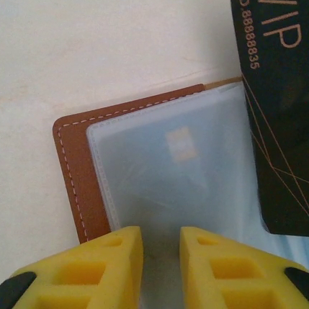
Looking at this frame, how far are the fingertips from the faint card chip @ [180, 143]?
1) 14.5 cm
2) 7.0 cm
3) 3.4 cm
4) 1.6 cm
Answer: 3) 3.4 cm
